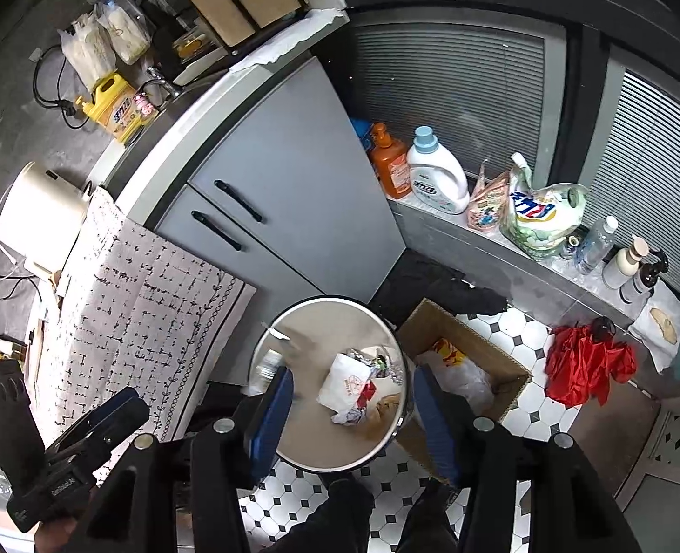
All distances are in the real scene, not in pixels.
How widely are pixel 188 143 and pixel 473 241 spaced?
2.337ft

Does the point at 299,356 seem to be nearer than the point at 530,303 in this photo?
Yes

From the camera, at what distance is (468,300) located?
939mm

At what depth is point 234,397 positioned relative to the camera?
684mm

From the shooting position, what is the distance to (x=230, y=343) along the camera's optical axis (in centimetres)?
59.0

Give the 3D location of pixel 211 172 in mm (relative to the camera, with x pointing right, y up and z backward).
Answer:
(-203, 167, -401)

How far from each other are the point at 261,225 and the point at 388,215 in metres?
0.460

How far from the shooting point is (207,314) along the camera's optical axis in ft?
1.586

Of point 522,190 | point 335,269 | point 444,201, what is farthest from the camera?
point 335,269

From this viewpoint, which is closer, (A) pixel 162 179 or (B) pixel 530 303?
(A) pixel 162 179

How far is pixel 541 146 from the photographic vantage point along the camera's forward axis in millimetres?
442

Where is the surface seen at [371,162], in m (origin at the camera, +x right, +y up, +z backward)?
(0.080, 0.301, -0.713)

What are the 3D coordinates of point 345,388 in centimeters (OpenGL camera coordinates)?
(1.0, -22.1, -53.6)

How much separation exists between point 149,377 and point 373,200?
688 millimetres

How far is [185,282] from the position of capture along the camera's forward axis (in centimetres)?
42.6

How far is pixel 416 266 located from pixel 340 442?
746mm

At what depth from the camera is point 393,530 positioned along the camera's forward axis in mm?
723

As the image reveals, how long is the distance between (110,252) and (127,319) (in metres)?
0.114

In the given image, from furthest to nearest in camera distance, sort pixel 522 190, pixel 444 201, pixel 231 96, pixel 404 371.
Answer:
pixel 444 201 > pixel 522 190 > pixel 231 96 > pixel 404 371

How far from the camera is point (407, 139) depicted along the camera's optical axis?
2.338 feet

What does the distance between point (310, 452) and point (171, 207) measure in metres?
0.422

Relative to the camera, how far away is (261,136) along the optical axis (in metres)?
0.436
